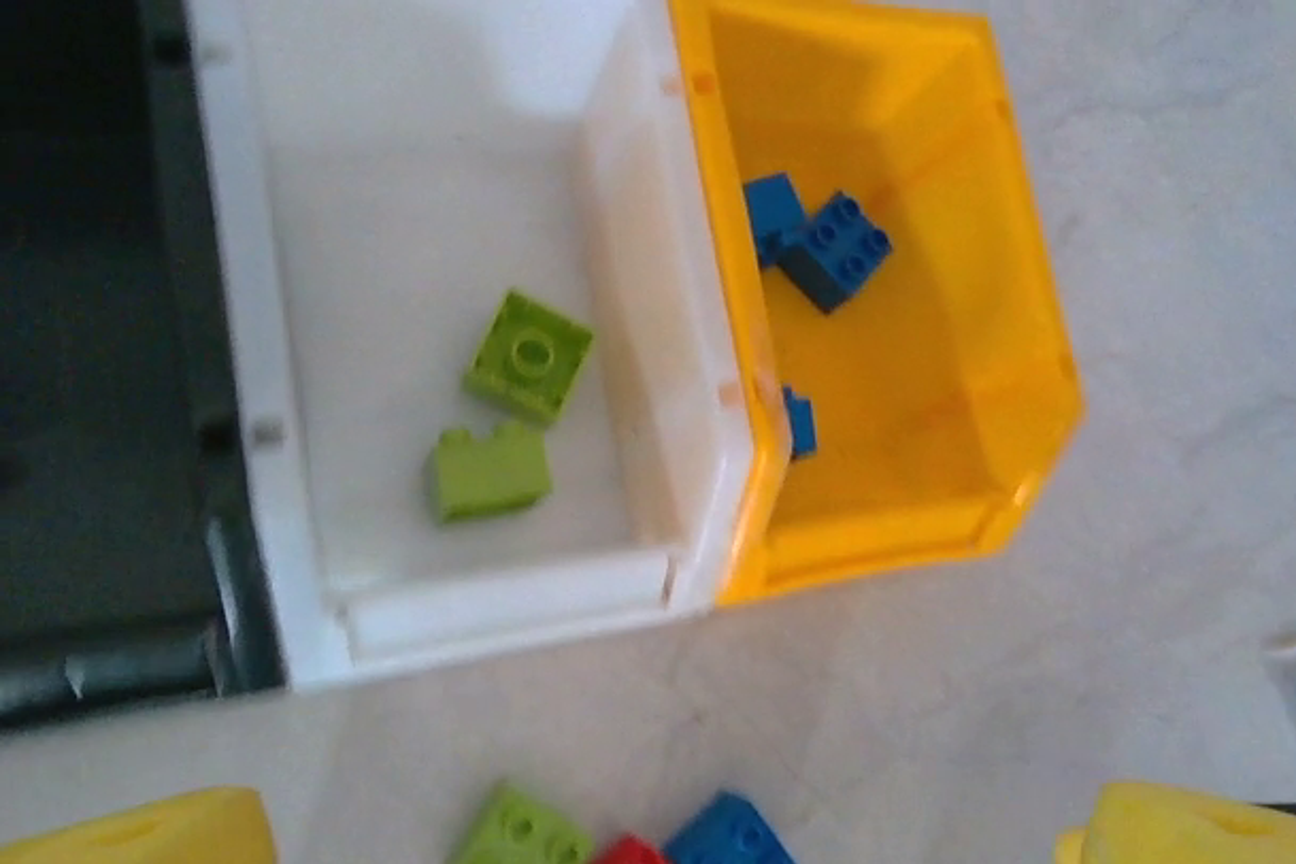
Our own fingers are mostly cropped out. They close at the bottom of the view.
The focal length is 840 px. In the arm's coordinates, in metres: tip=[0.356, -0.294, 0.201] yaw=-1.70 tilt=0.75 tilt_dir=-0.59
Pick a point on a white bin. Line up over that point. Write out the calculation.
White bin: at (490, 601)
Spot straight below the gripper: (449, 738)
Error right in the image ~ 0.004 m
Error up in the image ~ 0.039 m
Image right, in the arm's axes = (cos(yaw), sin(yaw)) = (cos(-1.70), sin(-1.70)) = (-0.129, -0.992)
Image up, in the arm's axes = (-sin(yaw), cos(yaw)) = (0.992, -0.129)
Move = error right * image right + error up * image up = 0.004 * (-0.129, -0.992) + 0.039 * (0.992, -0.129) = (0.038, -0.009) m
Target = tip + move = (0.356, -0.294) + (0.038, -0.009) = (0.394, -0.303) m
Length of the move = sqrt(0.038**2 + (-0.009)**2) = 0.039 m
Already lined up (within 0.02 m)? 0.039 >= 0.02, so no
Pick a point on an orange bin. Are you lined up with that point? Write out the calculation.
Orange bin: at (907, 522)
Spot straight below the gripper: (449, 738)
Error right in the image ~ 0.139 m
Error up in the image ~ 0.068 m
Image right, in the arm's axes = (cos(yaw), sin(yaw)) = (cos(-1.70), sin(-1.70)) = (-0.129, -0.992)
Image up, in the arm's axes = (-sin(yaw), cos(yaw)) = (0.992, -0.129)
Move = error right * image right + error up * image up = 0.139 * (-0.129, -0.992) + 0.068 * (0.992, -0.129) = (0.050, -0.147) m
Target = tip + move = (0.356, -0.294) + (0.050, -0.147) = (0.406, -0.441) m
Length of the move = sqrt(0.050**2 + (-0.147)**2) = 0.155 m
Lined up (within 0.02 m)? 0.155 >= 0.02, so no
